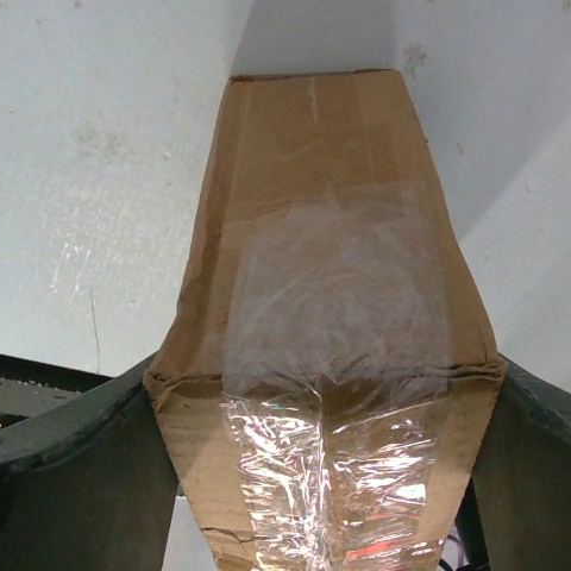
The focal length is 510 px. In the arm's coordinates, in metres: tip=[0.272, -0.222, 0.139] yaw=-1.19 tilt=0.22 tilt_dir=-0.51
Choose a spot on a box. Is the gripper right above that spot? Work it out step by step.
Box: at (327, 371)
Where the gripper would land: (328, 347)
Gap right in the picture ~ -0.005 m
Gap up in the picture ~ 0.030 m (as if seen from straight overhead; perspective puts the point's pixel below the landing spot)
Picture right, in the arm's axes = (cos(yaw), sin(yaw)) = (cos(-1.19), sin(-1.19)) = (0.372, -0.928)
Picture up, in the arm's axes = (-sin(yaw), cos(yaw)) = (0.928, 0.372)
Move = gap right * picture right + gap up * picture up = -0.005 * (0.372, -0.928) + 0.030 * (0.928, 0.372) = (0.026, 0.016) m
Target = tip + move = (0.272, -0.222) + (0.026, 0.016) = (0.298, -0.206) m
Length of the move = sqrt(0.026**2 + 0.016**2) = 0.031 m
Lined up (within 0.02 m)? 0.031 >= 0.02, so no
